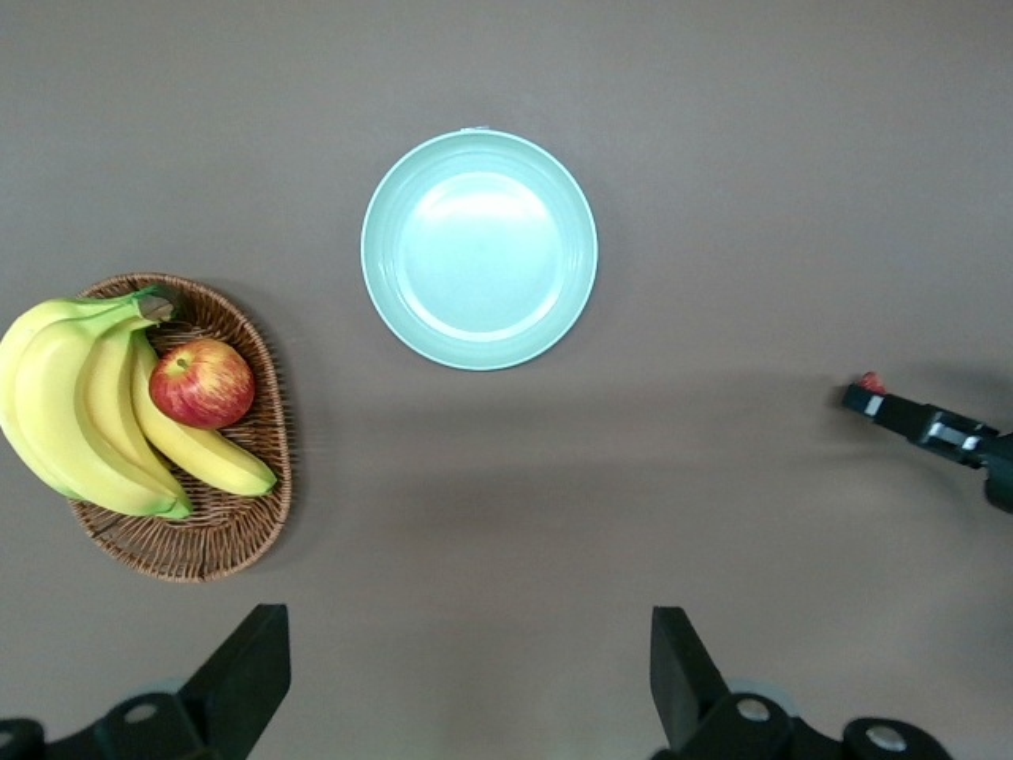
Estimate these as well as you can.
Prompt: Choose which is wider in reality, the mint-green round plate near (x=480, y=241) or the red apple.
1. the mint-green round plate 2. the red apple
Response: 1. the mint-green round plate

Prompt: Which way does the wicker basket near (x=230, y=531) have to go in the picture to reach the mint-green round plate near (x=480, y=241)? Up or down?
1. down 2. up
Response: 2. up

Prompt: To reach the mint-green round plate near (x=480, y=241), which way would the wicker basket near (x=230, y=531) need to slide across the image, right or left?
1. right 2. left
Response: 1. right

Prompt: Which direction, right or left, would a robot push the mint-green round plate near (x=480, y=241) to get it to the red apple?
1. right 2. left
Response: 2. left

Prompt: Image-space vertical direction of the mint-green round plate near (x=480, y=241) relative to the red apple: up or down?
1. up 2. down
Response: 1. up

